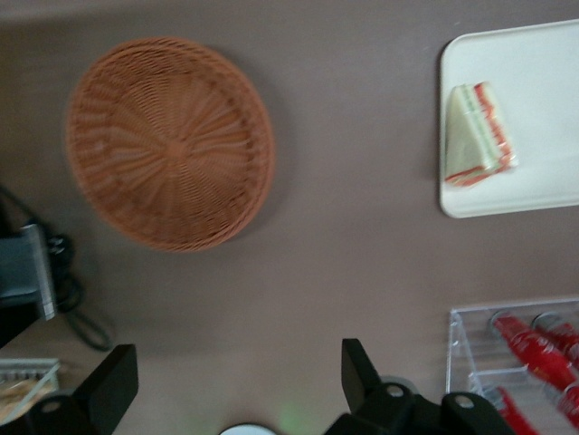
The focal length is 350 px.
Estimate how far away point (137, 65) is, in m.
0.48
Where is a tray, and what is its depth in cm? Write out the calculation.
Pixel: (529, 63)
Opposite edges: (509, 29), (509, 211)
Size in pixels = 211 − 29 = 182 px
Physical size ≈ 26.7 cm
Depth = focal length × physical size ÷ size in pixels = 350 × 26.7 ÷ 182 = 51.3 cm
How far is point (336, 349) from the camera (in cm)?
64.7
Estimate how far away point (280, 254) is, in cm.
59.2
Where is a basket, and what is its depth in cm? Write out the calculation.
Pixel: (169, 136)
Opposite edges: (170, 38), (170, 250)
Size in pixels = 250 − 38 = 212 px
Physical size ≈ 29.6 cm
Depth = focal length × physical size ÷ size in pixels = 350 × 29.6 ÷ 212 = 48.9 cm
